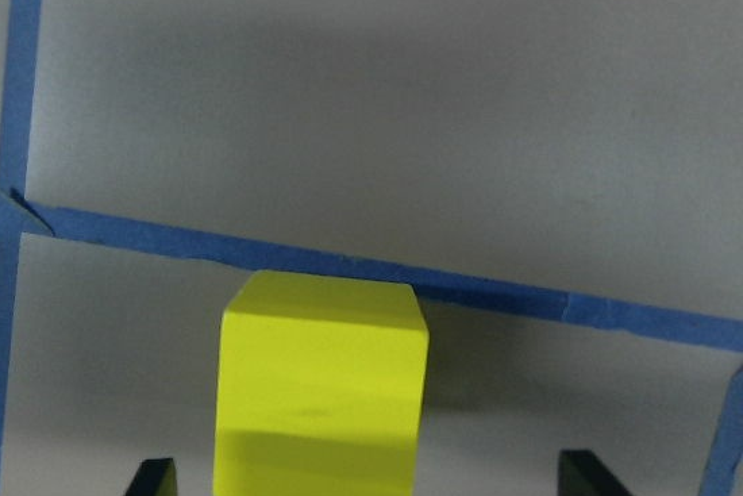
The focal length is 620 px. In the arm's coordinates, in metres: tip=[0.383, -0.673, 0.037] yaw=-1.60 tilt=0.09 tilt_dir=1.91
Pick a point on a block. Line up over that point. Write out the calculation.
Block: pixel (322, 389)
Going straight down, the gripper lands at: (362, 468)
Gap right in the image ≈ -0.011 m
Gap up in the image ≈ 0.023 m
Image right, in the arm's axes = (cos(yaw), sin(yaw)) = (cos(-1.60), sin(-1.60)) = (-0.029, -1.000)
Image up, in the arm's axes = (-sin(yaw), cos(yaw)) = (1.000, -0.029)
Move = gap right × image right + gap up × image up = -0.011 × (-0.029, -1.000) + 0.023 × (1.000, -0.029) = (0.023, 0.010) m
New position = tip + move = (0.383, -0.673) + (0.023, 0.010) = (0.406, -0.663) m
Length of the move = √(0.023² + 0.010²) = 0.025 m
Lined up to begin with (within 0.02 m)? 0.025 ≥ 0.02, so no
